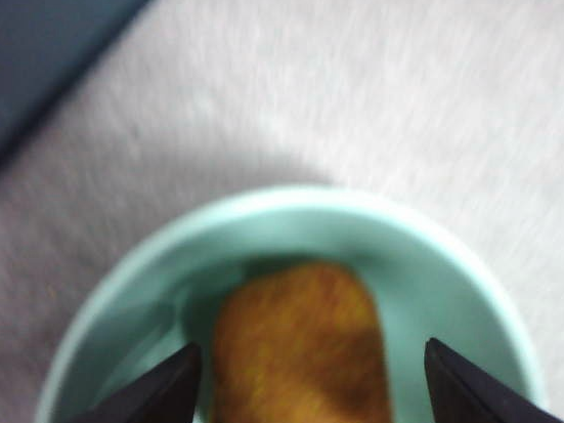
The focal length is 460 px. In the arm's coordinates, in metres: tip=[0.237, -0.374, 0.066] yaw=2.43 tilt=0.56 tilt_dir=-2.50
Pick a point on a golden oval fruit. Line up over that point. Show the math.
Golden oval fruit: at (302, 376)
Spot straight below the gripper: (318, 354)
Error right in the image ≈ -0.005 m
Error up in the image ≈ -0.005 m
Image right, in the arm's axes = (cos(yaw), sin(yaw)) = (cos(2.43), sin(2.43)) = (-0.757, 0.653)
Image up, in the arm's axes = (-sin(yaw), cos(yaw)) = (-0.653, -0.757)
Move = error right × image right + error up × image up = -0.005 × (-0.757, 0.653) + (-0.005) × (-0.653, -0.757) = (0.007, 0.001) m
Goal = tip + move = (0.237, -0.374) + (0.007, 0.001) = (0.244, -0.373) m
Length of the move = √(0.007² + 0.001²) = 0.007 m
Lined up to begin with (within 0.02 m)? 0.007 < 0.02, so yes
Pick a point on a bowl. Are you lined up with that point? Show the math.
Bowl: at (461, 293)
Spot straight below the gripper: (318, 354)
Error right in the image ≈ 0.039 m
Error up in the image ≈ 0.016 m
Image right, in the arm's axes = (cos(yaw), sin(yaw)) = (cos(2.43), sin(2.43)) = (-0.757, 0.653)
Image up, in the arm's axes = (-sin(yaw), cos(yaw)) = (-0.653, -0.757)
Move = error right × image right + error up × image up = 0.039 × (-0.757, 0.653) + 0.016 × (-0.653, -0.757) = (-0.040, 0.013) m
Goal = tip + move = (0.237, -0.374) + (-0.040, 0.013) = (0.197, -0.361) m
Length of the move = √((-0.040)² + 0.013²) = 0.042 m
Lined up (within 0.02 m)? 0.042 ≥ 0.02, so no
